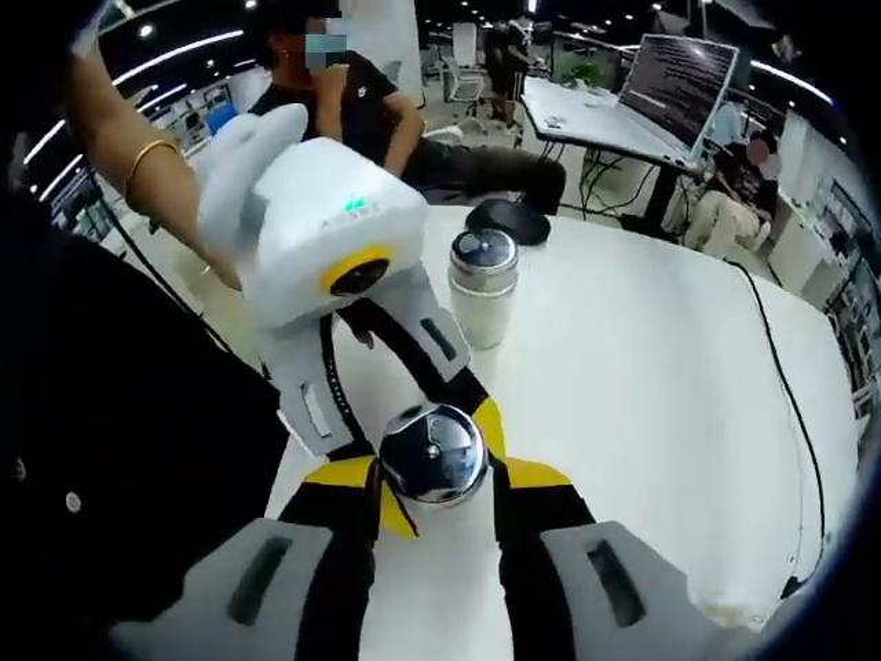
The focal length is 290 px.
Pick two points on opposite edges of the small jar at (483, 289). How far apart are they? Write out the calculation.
True size ≈ 4.0 cm
Edge pixels: (450, 287), (512, 291)
Apparent size = √((512 − 450)² + (291 − 287)²) = 62 px
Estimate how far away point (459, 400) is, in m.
0.14
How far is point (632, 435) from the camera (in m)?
0.18
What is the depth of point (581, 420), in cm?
19.3
